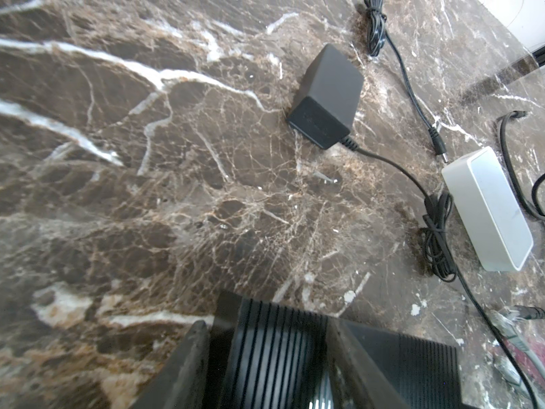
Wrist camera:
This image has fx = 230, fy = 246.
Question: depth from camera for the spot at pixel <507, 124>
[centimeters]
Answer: About 35.5 cm

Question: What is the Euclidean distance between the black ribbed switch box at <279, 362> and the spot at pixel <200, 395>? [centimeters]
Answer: About 3.1 cm

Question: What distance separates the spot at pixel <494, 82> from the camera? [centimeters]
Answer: About 37.2 cm

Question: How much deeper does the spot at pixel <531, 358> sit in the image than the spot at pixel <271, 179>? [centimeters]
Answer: About 7.8 cm

